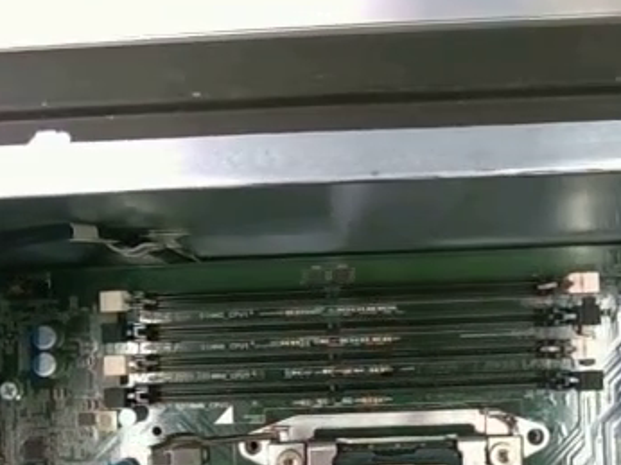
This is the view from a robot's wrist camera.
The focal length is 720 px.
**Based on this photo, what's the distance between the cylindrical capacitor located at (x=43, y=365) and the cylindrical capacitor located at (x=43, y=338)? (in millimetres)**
About 9 mm apart.

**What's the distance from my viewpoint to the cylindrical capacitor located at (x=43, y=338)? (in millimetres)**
Approximately 234 mm.

